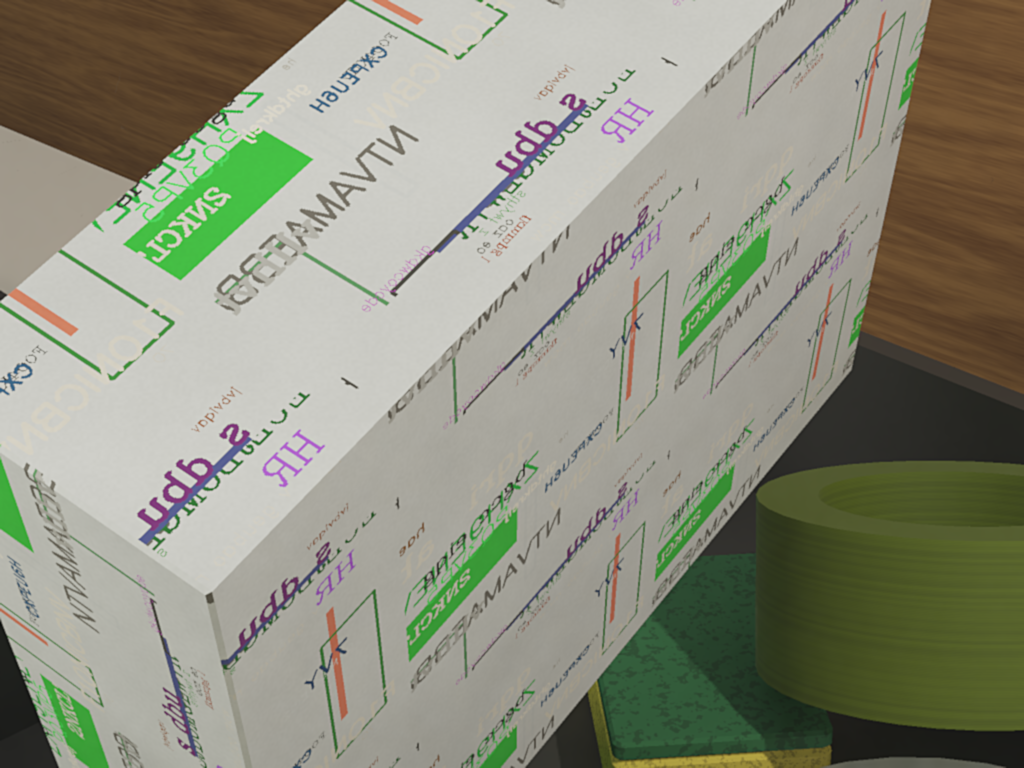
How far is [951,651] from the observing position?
515 millimetres

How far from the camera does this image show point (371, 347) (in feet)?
1.056

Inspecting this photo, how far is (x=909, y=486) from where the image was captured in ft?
1.973

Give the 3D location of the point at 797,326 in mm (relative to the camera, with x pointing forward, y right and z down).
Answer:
(479, 66, -13)

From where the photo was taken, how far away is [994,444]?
643 millimetres

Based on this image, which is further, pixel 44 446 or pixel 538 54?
pixel 538 54

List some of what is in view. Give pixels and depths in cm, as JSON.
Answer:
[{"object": "sponge", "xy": [703, 685], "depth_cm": 58.4}]

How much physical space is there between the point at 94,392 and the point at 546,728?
18.9 cm

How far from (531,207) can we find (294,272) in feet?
0.132

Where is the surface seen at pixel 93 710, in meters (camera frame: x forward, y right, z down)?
(0.376, -0.076, 0.059)

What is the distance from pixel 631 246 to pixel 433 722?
0.345 feet

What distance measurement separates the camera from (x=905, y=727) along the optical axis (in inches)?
23.99

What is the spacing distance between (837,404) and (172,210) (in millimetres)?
387

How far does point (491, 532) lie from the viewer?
0.379m

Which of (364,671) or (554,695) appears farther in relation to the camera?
(554,695)

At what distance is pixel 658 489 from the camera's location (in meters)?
0.453

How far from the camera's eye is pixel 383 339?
0.323 metres

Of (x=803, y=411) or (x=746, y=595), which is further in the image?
(x=746, y=595)
